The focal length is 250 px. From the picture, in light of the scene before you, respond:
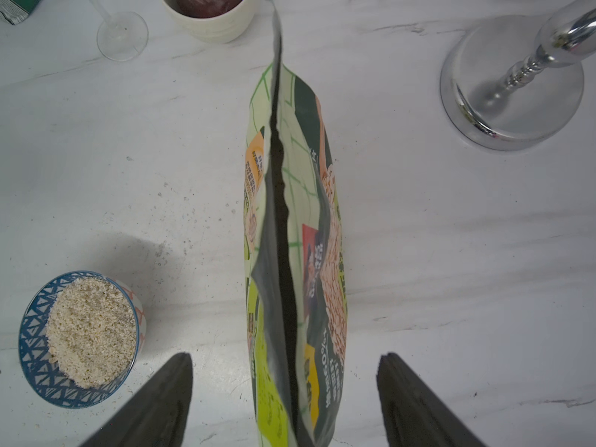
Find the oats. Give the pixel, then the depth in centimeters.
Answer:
(91, 330), 23.1 centimeters

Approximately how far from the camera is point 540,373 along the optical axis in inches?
11.20

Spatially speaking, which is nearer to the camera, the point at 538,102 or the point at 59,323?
the point at 59,323

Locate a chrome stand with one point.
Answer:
(511, 85)

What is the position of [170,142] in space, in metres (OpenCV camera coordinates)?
(-0.160, -0.095, 0.306)

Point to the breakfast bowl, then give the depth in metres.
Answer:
(35, 360), 0.233 metres

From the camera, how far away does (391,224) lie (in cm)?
29.9

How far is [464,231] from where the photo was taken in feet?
0.984

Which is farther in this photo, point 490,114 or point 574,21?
point 490,114

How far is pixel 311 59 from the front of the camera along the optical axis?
322 mm

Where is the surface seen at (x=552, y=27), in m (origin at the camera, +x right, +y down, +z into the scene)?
(0.231, -0.166, 0.238)

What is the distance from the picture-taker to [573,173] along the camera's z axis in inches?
12.22

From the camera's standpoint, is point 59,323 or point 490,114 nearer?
point 59,323

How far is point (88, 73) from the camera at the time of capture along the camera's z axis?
1.028 ft

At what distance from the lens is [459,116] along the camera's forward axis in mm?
309

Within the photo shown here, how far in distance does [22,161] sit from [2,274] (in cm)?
13.1

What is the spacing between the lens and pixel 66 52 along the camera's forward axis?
0.316 m

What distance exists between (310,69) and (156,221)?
0.261 meters

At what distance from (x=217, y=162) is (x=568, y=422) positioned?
47.1 cm

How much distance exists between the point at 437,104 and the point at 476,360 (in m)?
0.280
